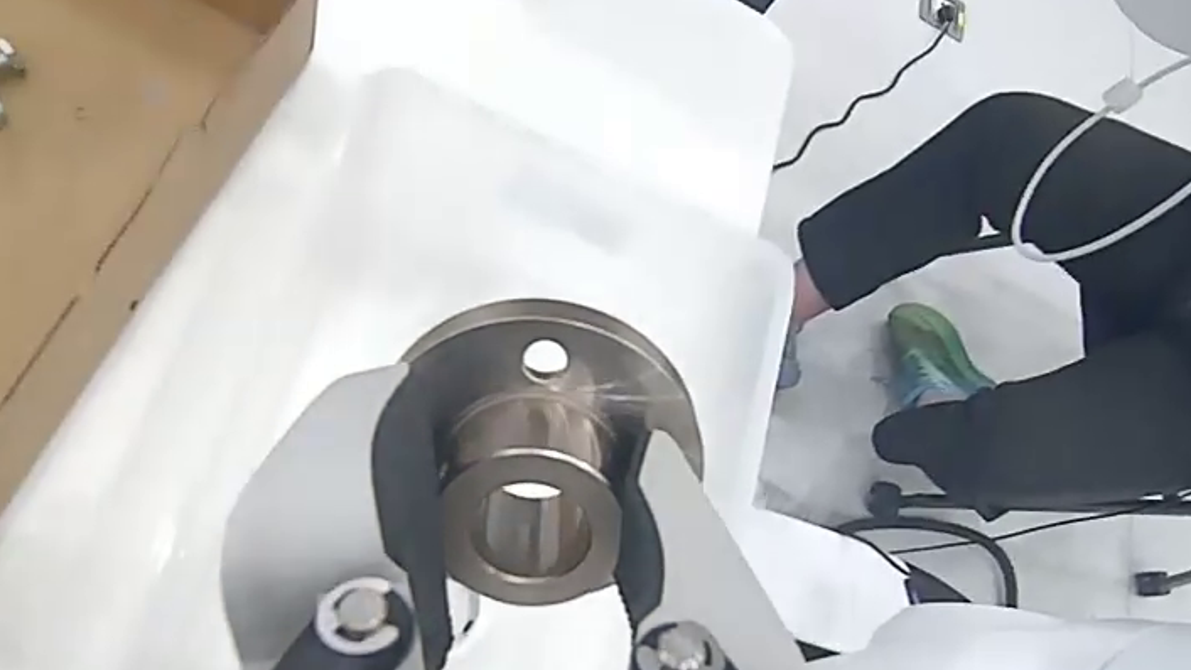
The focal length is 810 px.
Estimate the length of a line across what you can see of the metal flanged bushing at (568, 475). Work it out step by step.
Physical size ≈ 4.8 cm
Edge pixels: (534, 302), (591, 591)
Size in the image = sqrt((591 - 534)^2 + (591 - 302)^2) = 295 px
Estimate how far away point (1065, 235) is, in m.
0.986
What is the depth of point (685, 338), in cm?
41.5
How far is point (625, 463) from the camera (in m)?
0.121
